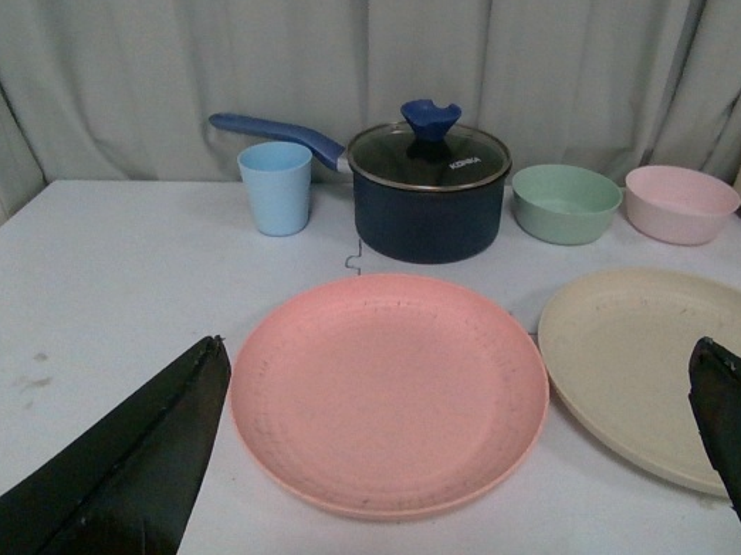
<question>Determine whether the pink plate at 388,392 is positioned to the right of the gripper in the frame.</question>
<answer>No</answer>
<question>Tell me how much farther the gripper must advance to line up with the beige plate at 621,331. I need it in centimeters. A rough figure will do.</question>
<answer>29 cm</answer>
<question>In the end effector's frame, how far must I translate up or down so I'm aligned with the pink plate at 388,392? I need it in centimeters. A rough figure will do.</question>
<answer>26 cm down</answer>
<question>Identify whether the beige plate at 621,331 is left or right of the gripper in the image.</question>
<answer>Right</answer>
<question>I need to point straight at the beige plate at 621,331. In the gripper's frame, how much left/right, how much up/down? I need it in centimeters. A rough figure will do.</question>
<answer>18 cm to the right / 25 cm down</answer>
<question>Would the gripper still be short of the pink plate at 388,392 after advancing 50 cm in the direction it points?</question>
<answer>No</answer>
